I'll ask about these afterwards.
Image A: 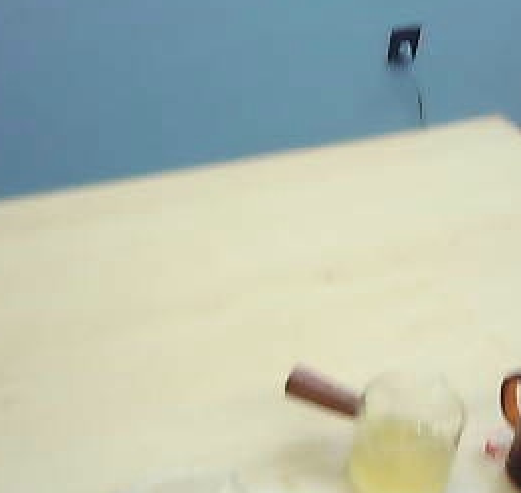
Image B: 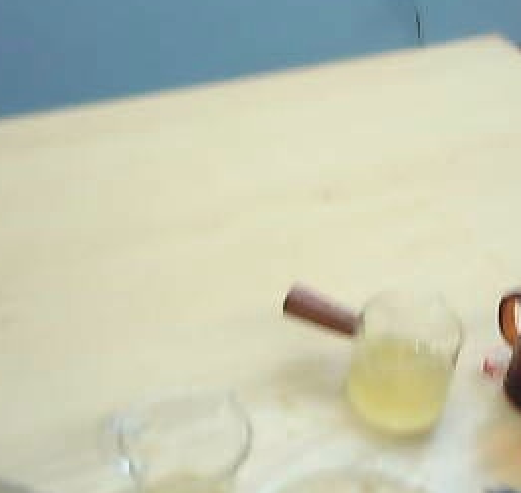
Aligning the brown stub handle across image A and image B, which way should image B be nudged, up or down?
down
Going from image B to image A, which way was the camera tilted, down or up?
up
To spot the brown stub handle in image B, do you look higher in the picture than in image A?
yes
